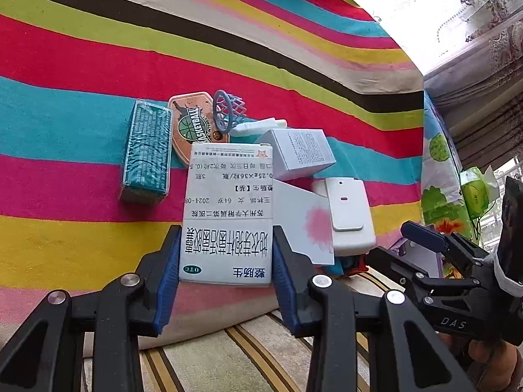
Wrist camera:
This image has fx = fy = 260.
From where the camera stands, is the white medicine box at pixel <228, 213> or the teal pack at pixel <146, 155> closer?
the white medicine box
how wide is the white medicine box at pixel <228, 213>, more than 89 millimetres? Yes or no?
no
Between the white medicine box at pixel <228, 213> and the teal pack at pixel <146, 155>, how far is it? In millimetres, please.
79 millimetres
